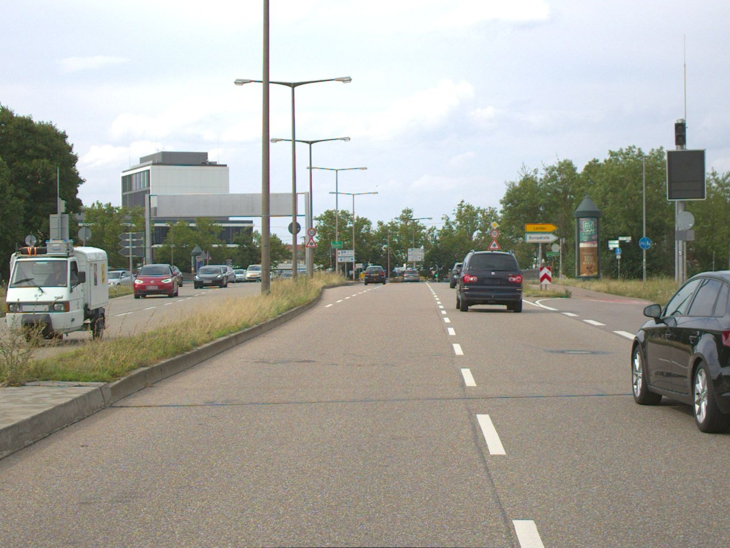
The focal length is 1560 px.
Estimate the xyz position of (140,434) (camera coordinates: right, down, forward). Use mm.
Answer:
(-1856, 1320, 12917)

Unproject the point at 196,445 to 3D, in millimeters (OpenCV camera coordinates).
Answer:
(-1326, 1341, 12317)

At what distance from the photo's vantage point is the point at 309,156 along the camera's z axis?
75378mm

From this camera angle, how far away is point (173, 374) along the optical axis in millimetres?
18204

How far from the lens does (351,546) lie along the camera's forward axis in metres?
8.26

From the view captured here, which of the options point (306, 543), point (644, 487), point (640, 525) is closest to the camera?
point (306, 543)

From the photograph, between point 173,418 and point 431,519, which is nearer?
point 431,519

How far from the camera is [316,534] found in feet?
28.1

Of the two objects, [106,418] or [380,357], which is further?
[380,357]

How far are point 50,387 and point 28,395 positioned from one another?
0.74 metres

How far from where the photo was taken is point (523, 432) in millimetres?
13494

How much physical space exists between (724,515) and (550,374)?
11.2 metres

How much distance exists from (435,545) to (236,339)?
53.8 feet

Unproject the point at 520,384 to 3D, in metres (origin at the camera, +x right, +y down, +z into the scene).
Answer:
(1.87, 1.31, 18.81)

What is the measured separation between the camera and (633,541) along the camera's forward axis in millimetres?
8391

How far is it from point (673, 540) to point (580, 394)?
29.5ft

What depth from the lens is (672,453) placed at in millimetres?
12206

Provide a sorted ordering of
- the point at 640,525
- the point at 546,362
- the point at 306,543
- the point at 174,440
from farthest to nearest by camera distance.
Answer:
the point at 546,362 > the point at 174,440 > the point at 640,525 > the point at 306,543

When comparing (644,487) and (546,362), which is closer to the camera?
(644,487)

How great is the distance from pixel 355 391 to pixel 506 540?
8993 millimetres

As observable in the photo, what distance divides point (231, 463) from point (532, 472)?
7.11 ft

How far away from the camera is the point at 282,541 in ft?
27.3

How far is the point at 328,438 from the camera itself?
12.9 meters
